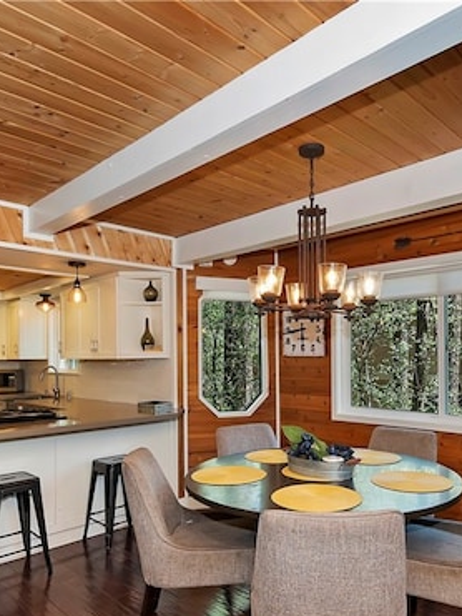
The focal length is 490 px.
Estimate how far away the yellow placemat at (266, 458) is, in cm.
304.7
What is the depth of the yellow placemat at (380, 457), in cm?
300.5
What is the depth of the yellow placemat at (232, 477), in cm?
261.5
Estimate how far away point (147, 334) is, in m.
4.54
